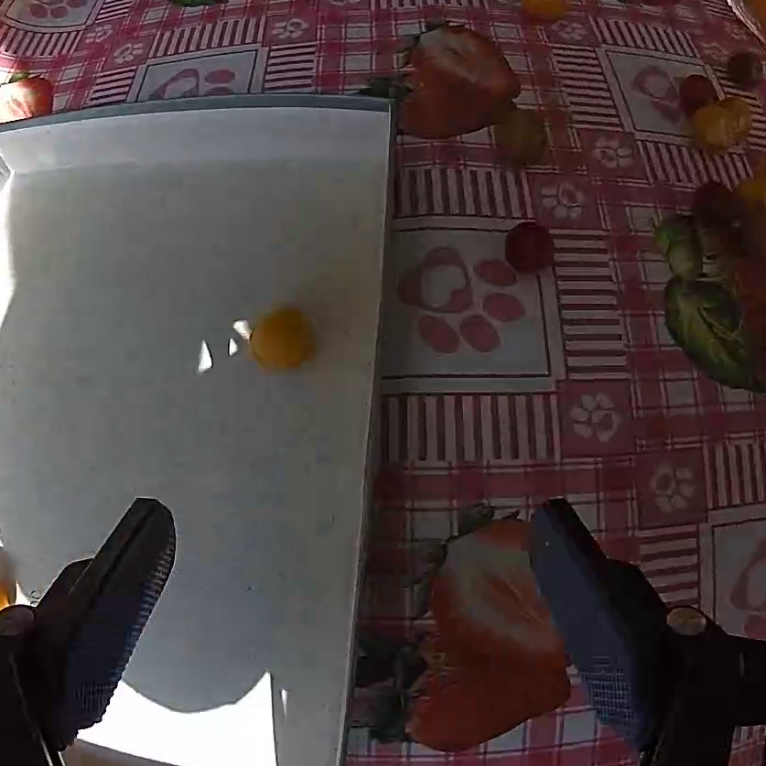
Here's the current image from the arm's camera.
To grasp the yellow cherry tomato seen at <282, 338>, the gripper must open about 2.3 centimetres.
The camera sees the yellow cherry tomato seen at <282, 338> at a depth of 19.6 centimetres.
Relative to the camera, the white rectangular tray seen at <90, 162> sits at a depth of 25.0 centimetres.
